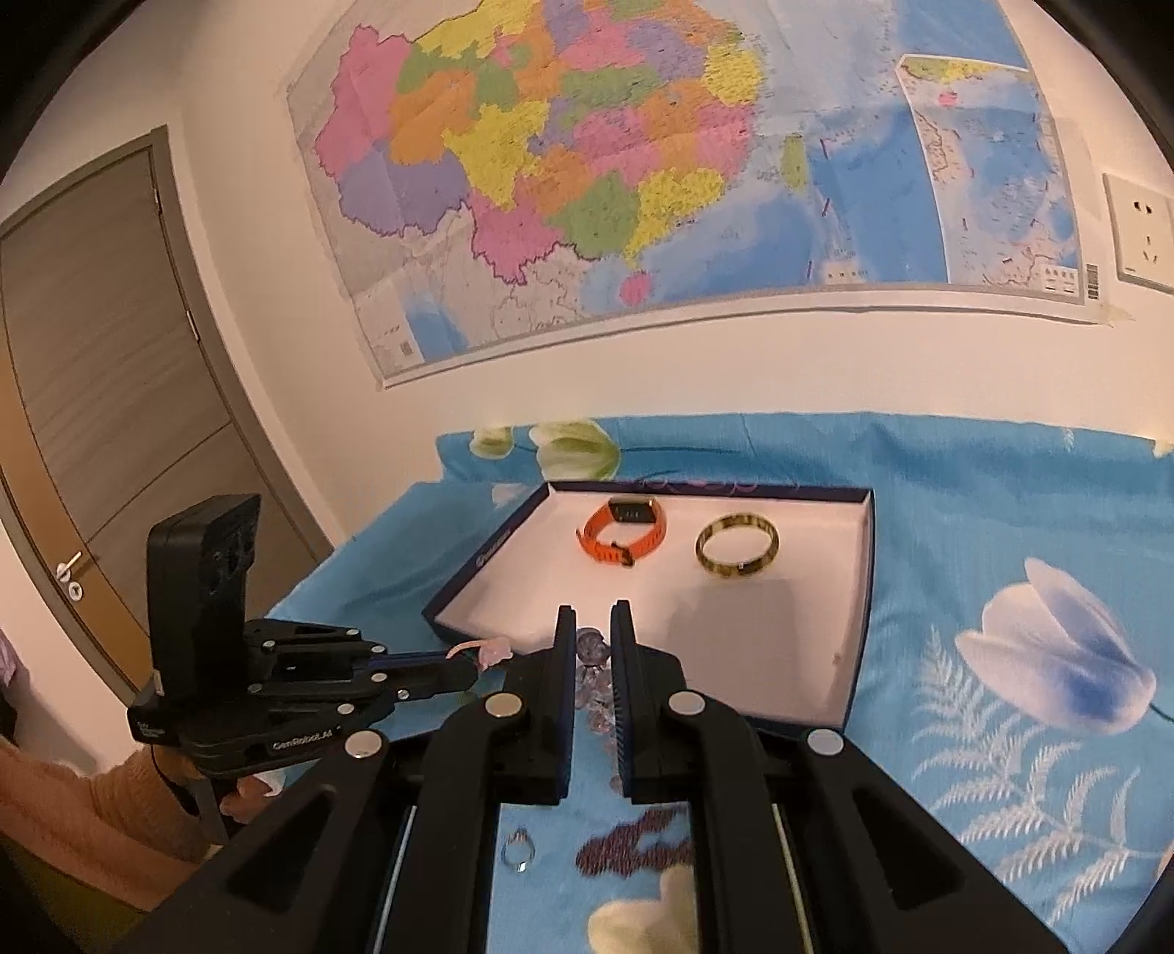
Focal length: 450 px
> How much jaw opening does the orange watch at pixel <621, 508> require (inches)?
2.7
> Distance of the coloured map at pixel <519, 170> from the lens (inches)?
13.8
